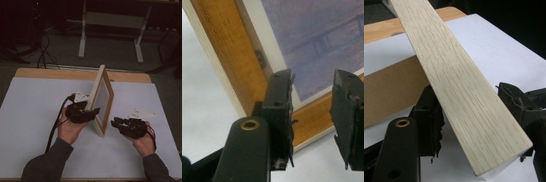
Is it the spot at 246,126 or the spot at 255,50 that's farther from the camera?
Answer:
spot at 255,50
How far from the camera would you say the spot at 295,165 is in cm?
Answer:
18.4
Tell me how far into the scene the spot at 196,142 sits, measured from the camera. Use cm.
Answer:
21.4
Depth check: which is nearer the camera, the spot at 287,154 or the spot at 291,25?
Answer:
spot at 287,154
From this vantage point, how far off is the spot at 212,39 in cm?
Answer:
13.3
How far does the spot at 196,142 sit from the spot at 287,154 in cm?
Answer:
15.4
